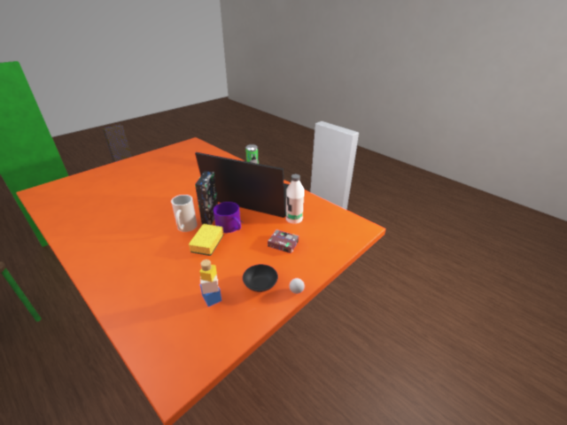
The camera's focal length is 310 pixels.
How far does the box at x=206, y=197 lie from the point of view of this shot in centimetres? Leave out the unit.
108.1
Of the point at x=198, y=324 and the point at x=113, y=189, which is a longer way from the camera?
point at x=113, y=189
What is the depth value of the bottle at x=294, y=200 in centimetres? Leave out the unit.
111.0
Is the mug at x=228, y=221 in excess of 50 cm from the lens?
Yes
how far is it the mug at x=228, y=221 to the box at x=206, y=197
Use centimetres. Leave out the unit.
11.3
